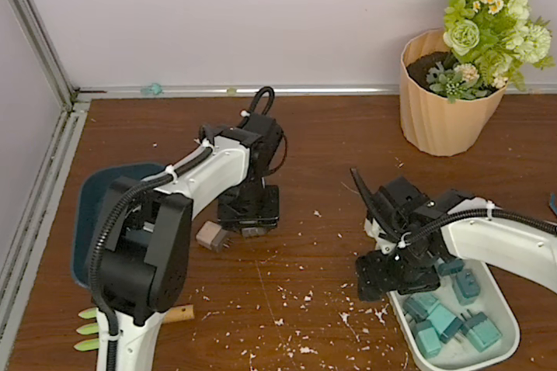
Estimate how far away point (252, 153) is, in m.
0.773
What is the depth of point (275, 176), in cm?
110.0
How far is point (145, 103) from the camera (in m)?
1.254
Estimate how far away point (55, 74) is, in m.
1.202
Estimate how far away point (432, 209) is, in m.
0.693
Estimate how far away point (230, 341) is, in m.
0.889
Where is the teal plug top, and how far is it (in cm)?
(428, 341), 84.2 cm
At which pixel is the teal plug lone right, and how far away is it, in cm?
(466, 287), 89.1 cm
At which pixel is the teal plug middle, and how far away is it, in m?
(443, 323), 0.870 m
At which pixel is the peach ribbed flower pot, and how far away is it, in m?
(433, 123), 1.034 m
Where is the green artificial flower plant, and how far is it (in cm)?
(491, 29), 94.3 cm
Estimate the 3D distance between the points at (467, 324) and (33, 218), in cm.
81.2
